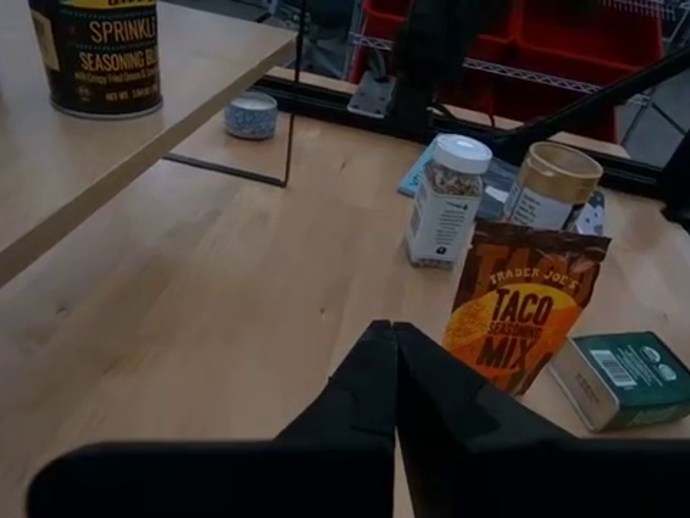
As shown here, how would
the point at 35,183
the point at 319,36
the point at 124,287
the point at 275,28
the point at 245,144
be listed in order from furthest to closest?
the point at 319,36, the point at 245,144, the point at 275,28, the point at 124,287, the point at 35,183

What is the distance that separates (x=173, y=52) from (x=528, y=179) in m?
0.270

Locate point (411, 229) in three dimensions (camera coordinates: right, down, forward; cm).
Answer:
(5.9, -2.6, 40.8)

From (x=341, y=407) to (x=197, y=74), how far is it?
0.854 ft

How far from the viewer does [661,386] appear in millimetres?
299

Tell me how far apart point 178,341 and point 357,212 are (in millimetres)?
221

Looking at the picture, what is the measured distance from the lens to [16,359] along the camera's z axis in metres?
0.273

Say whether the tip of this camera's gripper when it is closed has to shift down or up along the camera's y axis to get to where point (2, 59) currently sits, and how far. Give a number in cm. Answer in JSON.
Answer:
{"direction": "up", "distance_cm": 12.5}

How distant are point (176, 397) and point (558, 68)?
6.148 ft

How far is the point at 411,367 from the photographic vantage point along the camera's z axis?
8.1 cm

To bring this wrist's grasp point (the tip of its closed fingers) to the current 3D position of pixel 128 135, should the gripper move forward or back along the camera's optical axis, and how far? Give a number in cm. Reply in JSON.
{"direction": "forward", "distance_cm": 9.3}

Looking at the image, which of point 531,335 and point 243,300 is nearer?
point 531,335

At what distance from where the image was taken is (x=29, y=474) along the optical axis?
224 mm

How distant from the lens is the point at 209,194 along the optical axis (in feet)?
1.451

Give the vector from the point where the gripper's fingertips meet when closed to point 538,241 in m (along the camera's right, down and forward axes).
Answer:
(0.087, -0.029, 0.128)

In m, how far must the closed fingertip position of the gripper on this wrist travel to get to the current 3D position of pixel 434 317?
0.257

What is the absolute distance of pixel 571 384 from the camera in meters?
0.315

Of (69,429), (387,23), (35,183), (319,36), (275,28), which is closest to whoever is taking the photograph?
(35,183)

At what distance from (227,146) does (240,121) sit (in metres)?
0.033

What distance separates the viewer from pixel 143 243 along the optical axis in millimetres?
371

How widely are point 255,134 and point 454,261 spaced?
28.3 centimetres

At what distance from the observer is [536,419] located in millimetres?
62

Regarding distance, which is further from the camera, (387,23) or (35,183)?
(387,23)

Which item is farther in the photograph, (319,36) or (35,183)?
(319,36)

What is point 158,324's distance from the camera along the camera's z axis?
12.20 inches

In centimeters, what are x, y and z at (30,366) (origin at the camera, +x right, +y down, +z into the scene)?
(-18.2, 6.2, 27.0)

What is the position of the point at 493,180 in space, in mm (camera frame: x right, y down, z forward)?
(176, -92, 547)
